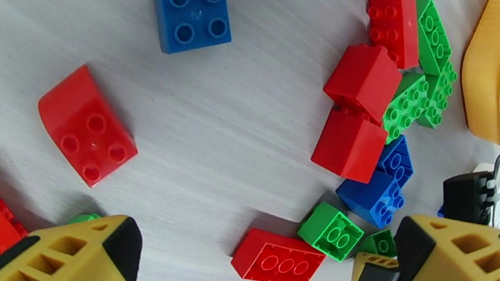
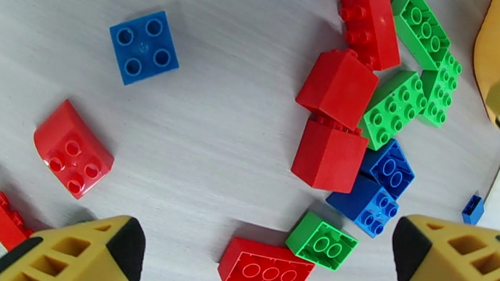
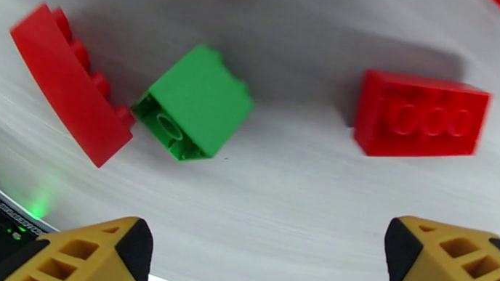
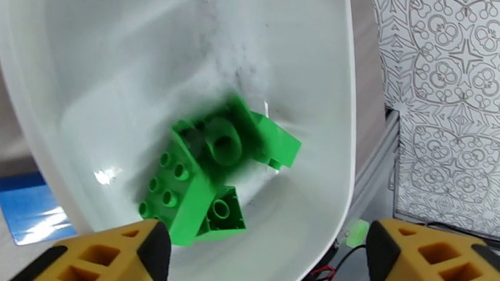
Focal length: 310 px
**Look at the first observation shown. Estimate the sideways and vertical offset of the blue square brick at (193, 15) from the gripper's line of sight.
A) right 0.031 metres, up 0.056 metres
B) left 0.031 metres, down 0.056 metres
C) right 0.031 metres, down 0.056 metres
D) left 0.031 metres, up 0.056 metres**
D

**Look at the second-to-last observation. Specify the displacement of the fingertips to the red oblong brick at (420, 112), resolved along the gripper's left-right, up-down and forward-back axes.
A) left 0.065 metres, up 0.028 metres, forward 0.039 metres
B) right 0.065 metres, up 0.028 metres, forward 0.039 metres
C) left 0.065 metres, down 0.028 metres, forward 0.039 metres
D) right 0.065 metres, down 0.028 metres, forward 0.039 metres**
B

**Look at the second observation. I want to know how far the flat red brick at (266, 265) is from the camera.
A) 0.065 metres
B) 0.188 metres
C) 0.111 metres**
B

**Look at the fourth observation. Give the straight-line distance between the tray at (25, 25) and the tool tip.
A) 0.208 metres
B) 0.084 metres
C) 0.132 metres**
C

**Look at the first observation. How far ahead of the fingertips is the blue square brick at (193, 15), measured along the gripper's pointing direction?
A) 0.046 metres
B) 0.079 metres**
B

